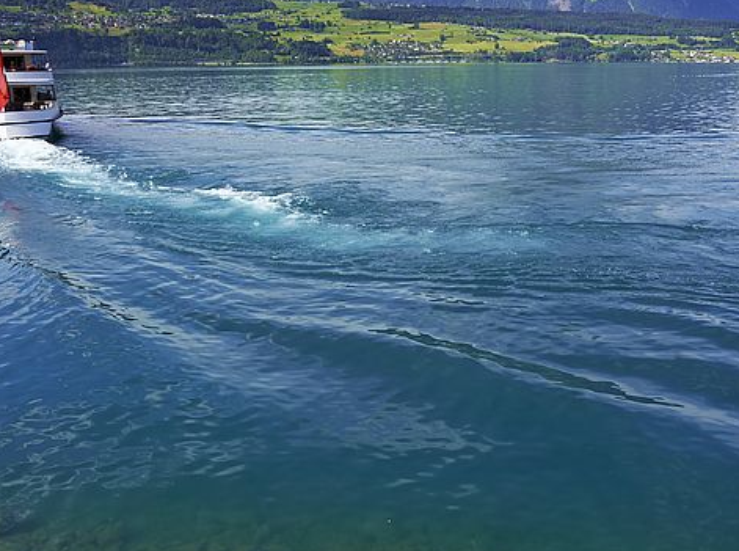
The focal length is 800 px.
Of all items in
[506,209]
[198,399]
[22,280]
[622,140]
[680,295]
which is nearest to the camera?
[198,399]

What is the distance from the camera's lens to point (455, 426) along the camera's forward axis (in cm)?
2065

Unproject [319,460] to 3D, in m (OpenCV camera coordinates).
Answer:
(-1.14, 4.33, 19.27)

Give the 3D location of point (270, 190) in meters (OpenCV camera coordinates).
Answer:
(-6.13, -5.37, 50.78)

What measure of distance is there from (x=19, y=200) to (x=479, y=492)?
1658 inches

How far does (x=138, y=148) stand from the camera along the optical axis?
73.5 meters

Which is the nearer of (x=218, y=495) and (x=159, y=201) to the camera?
(x=218, y=495)

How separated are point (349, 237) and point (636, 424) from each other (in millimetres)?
20346

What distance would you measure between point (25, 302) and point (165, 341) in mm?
7844

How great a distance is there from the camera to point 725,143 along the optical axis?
7099 cm

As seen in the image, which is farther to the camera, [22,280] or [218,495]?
[22,280]

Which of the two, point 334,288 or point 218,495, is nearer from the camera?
point 218,495

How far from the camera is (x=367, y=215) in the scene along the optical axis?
42589 mm

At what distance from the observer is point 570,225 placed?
39.0m

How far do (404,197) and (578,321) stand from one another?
73.0 feet

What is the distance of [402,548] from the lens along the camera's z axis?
52.1ft

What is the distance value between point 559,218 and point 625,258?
7694 mm

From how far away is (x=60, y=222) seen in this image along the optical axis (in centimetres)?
4451

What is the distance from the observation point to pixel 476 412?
21257mm

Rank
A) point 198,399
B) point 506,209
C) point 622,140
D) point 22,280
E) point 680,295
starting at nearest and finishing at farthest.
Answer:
point 198,399 → point 680,295 → point 22,280 → point 506,209 → point 622,140

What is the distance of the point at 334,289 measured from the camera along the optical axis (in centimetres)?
3071

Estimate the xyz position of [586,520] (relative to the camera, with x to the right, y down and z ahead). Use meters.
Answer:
(4.51, 5.06, 16.59)

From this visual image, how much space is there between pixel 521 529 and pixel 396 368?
8.21 meters
